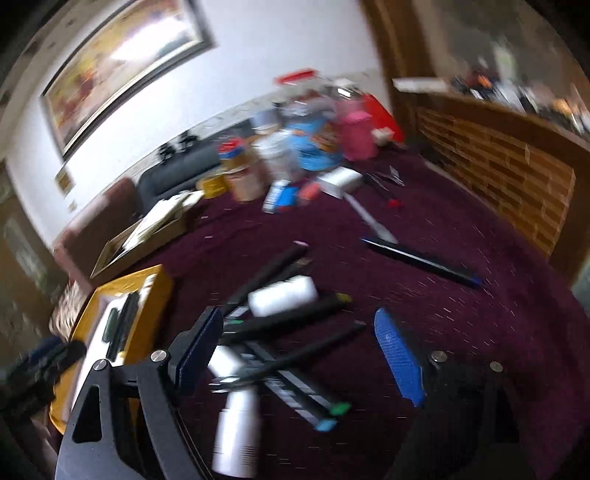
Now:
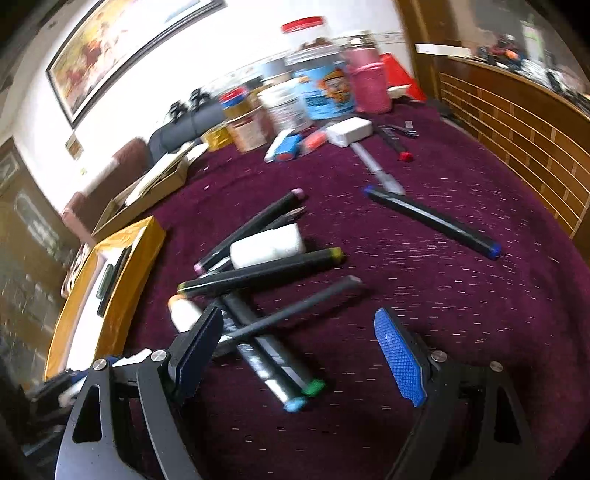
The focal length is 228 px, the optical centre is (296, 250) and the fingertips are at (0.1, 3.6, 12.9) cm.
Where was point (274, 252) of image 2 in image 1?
[291, 301]
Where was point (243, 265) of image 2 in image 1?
[263, 313]
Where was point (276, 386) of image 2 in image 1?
[306, 413]
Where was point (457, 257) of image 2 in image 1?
[446, 291]
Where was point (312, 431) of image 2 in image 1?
[342, 445]
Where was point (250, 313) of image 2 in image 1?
[273, 353]
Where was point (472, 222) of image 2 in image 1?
[457, 260]
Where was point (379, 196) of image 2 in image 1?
[375, 244]
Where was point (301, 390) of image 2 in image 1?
[328, 412]
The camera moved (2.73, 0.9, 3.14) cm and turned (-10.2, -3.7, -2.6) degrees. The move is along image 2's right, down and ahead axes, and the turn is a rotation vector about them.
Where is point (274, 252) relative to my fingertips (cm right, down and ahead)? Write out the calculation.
Same point in image 1: (291, 301)
Lens distortion: small
Without the rotation = (291, 301) rotated by (10.2, 3.7, 2.6) degrees = (304, 260)
Parallax in x = 304 − 274 = 30 px
Pixels from centre = 304 − 296 = 8 px
Depth = (focal length × move right − pixels from centre × move ahead) ÷ parallax = (228 × 2.73 − 8 × 3.14) ÷ 30 = (622.44 − 25.12) ÷ 30 = 597.32 ÷ 30 = 19.9 cm
Right of the camera = (x − centre x) × depth ÷ focal length = (274 − 296) × 19.9 ÷ 228 = -1.9 cm
Down from the camera = (y − centre y) × depth ÷ focal length = (252 − 250) × 19.9 ÷ 228 = 0.2 cm
From the fingertips = (right, down, depth) − fingertips = (-1.9, 0.2, 19.9) − (0.1, 3.6, 12.9) = (-2.0, -3.4, 7.0) cm
Would closing now pinch that exact spot? no
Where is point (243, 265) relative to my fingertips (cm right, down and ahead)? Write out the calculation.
Same point in image 1: (263, 313)
Lens distortion: small
Without the rotation = (263, 313) rotated by (10.2, 3.7, 2.6) degrees = (277, 269)
Parallax in x = 277 − 243 = 34 px
Pixels from centre = 277 − 296 = -19 px
Depth = (focal length × move right − pixels from centre × move ahead) ÷ parallax = (228 × 2.73 − (-19) × 3.14) ÷ 34 = (622.44 − (-59.66)) ÷ 34 = 682.1 ÷ 34 = 20.1 cm
Right of the camera = (x − centre x) × depth ÷ focal length = (243 − 296) × 20.1 ÷ 228 = -4.7 cm
Down from the camera = (y − centre y) × depth ÷ focal length = (265 − 250) × 20.1 ÷ 228 = 1.3 cm
From the fingertips = (right, down, depth) − fingertips = (-4.7, 1.3, 20.1) − (0.1, 3.6, 12.9) = (-4.8, -2.3, 7.2) cm
Would closing now pinch that exact spot? no
